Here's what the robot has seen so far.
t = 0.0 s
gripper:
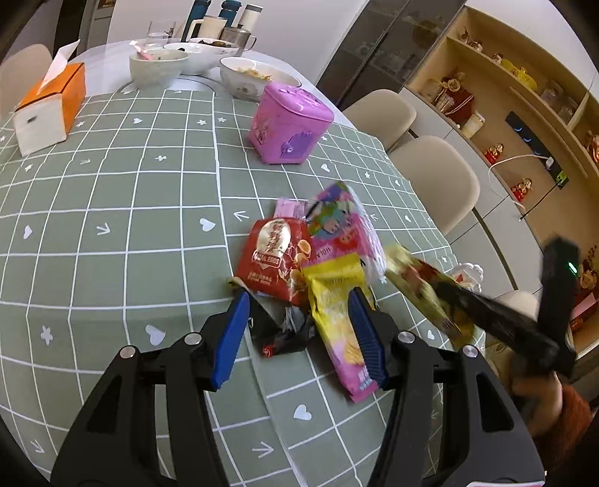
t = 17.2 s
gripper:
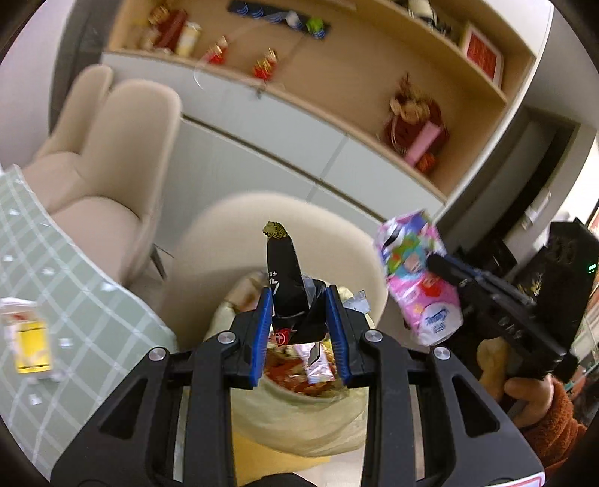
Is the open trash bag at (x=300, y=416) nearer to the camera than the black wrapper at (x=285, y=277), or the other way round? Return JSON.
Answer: {"estimate": "black wrapper"}
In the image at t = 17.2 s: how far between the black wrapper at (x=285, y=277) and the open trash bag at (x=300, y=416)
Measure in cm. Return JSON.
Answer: {"estimate_cm": 17.0}
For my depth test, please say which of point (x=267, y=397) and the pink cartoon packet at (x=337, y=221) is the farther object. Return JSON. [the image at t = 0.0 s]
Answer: {"estimate": "pink cartoon packet at (x=337, y=221)"}
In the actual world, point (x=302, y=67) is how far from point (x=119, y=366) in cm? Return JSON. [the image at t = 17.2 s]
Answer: {"estimate_cm": 105.2}
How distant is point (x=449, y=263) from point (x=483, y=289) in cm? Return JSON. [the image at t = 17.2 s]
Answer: {"estimate_cm": 4.1}
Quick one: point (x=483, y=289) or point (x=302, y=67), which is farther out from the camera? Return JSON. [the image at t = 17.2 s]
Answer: {"estimate": "point (x=302, y=67)"}
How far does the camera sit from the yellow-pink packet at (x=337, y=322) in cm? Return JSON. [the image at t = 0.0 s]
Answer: {"estimate_cm": 17.2}
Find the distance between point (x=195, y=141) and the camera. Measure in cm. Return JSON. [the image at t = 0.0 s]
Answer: {"estimate_cm": 25.4}
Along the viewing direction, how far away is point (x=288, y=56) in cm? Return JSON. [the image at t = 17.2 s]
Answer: {"estimate_cm": 73.2}
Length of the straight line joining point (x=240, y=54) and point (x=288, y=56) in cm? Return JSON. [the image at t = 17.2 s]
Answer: {"estimate_cm": 22.1}
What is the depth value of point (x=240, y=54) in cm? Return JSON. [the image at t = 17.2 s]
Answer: {"estimate_cm": 74.5}
